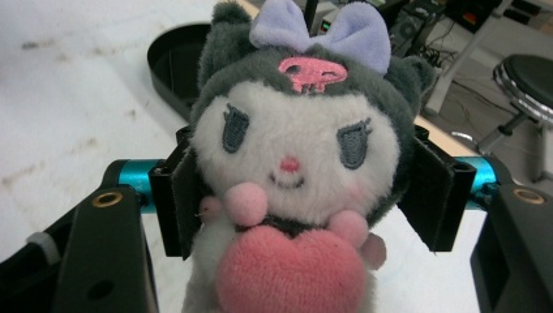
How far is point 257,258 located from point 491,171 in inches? 2.8
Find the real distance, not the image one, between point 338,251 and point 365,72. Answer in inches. 2.0
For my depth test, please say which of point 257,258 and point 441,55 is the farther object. point 441,55
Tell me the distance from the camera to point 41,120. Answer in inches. 11.0
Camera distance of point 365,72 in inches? 3.3
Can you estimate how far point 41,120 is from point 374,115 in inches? 13.0
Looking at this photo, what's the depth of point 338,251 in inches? 2.5
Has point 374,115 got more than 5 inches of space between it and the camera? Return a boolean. False
